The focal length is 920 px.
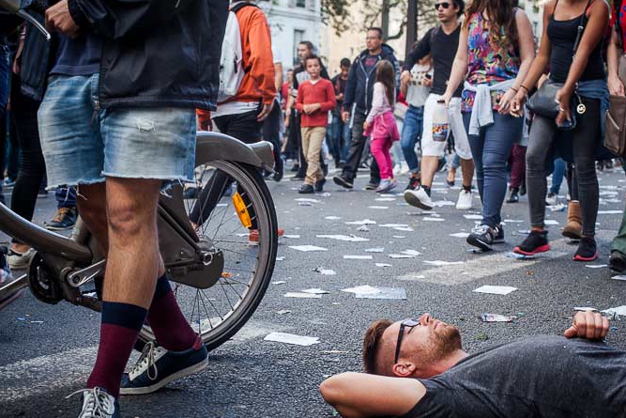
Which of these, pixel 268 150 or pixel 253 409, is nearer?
pixel 253 409

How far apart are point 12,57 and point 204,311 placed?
2553 mm

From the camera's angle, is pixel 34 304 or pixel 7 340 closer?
pixel 7 340

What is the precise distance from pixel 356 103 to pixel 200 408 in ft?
35.1

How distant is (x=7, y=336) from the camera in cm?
411

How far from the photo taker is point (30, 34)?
10.4 ft

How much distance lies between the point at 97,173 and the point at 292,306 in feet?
6.39

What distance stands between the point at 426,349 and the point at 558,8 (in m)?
4.28

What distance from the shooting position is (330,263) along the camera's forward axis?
20.7 feet

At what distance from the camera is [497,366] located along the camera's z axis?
8.99ft

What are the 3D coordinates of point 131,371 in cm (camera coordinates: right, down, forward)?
(-64, 58, 327)

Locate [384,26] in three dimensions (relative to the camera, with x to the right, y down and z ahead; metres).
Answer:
(3.25, -8.30, 42.20)

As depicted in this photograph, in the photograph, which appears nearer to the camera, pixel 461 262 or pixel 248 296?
pixel 248 296

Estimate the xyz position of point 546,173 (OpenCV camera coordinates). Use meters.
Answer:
(1.70, -0.26, 6.73)

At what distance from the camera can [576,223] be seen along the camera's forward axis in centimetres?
756

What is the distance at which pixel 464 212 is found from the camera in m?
9.83

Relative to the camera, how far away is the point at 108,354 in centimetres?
279

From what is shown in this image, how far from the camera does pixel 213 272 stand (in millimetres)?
3662

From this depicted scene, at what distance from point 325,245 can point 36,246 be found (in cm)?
424

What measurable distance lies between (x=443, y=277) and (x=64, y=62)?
3.36m

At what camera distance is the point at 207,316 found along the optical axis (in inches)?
156

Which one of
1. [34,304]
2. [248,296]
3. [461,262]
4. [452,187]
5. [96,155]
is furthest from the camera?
[452,187]

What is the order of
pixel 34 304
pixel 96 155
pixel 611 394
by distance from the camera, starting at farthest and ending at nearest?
1. pixel 34 304
2. pixel 96 155
3. pixel 611 394
